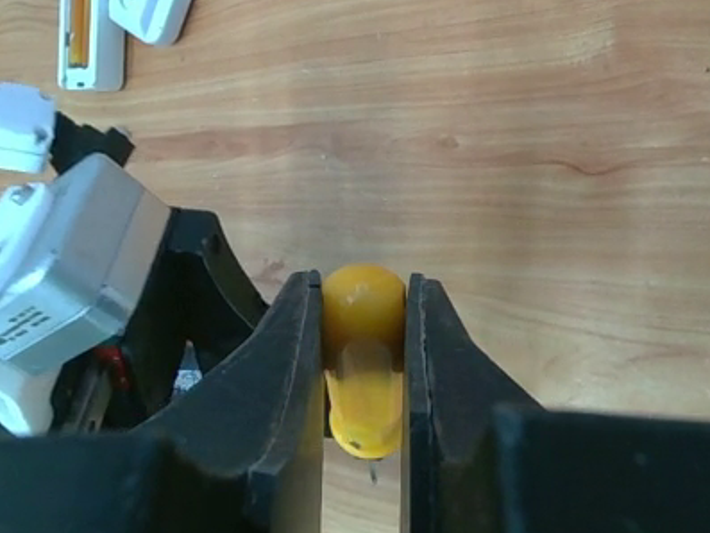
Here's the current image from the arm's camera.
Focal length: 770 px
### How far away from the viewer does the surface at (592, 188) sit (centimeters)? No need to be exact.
27cm

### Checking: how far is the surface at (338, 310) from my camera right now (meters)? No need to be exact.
0.13m

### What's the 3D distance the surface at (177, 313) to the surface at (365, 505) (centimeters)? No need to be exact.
14cm

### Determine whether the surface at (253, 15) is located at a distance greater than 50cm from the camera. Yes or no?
no

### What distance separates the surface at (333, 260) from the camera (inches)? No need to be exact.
14in

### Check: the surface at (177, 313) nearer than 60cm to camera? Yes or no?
yes

